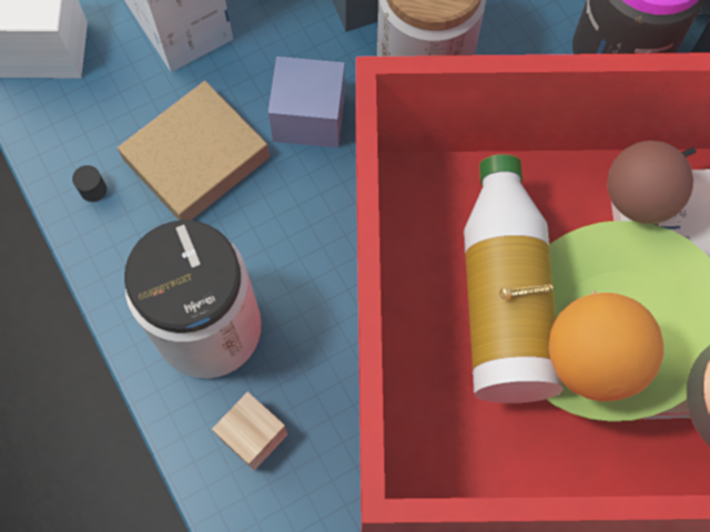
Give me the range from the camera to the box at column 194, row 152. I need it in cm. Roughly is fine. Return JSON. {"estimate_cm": 75}
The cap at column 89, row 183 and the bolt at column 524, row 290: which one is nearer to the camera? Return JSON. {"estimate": "bolt"}
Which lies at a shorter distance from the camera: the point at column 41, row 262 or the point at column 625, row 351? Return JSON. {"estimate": "point at column 625, row 351"}
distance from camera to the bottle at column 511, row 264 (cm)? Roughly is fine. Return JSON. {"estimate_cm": 66}
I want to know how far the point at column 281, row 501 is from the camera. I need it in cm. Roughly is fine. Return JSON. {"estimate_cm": 69}
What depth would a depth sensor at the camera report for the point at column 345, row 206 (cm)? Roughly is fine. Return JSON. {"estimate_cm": 76}
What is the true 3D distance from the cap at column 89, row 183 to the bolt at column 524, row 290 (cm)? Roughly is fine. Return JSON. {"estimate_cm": 33}
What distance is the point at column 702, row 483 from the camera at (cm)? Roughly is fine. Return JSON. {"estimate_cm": 69}
